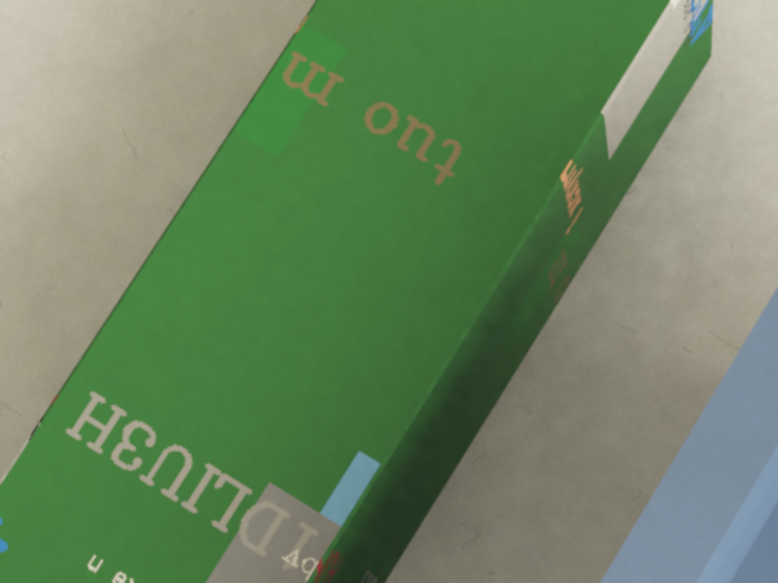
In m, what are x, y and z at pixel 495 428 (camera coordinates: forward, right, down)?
(0.478, 0.025, 0.032)

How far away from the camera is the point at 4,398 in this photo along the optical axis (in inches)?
19.54

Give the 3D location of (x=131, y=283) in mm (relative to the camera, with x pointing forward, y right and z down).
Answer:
(426, -53, -2)

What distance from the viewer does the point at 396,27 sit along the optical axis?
0.432 meters

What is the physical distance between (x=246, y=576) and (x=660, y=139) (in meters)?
0.155

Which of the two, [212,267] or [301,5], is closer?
[212,267]

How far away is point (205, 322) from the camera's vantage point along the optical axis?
42.1cm

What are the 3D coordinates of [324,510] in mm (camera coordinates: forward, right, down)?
(408, -13, 43)

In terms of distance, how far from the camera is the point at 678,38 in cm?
44.8

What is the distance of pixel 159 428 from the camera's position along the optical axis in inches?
16.40

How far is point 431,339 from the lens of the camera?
1.357 ft

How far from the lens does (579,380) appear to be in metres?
0.478

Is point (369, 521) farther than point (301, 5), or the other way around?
point (301, 5)

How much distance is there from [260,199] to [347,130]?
2.3 centimetres

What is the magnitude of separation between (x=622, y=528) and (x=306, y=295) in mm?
100

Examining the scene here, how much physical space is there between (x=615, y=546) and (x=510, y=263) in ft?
0.281

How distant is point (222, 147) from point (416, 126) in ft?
0.134

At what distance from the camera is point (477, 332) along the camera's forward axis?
1.381ft

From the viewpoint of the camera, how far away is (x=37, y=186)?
50.9cm

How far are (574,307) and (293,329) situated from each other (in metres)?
0.090
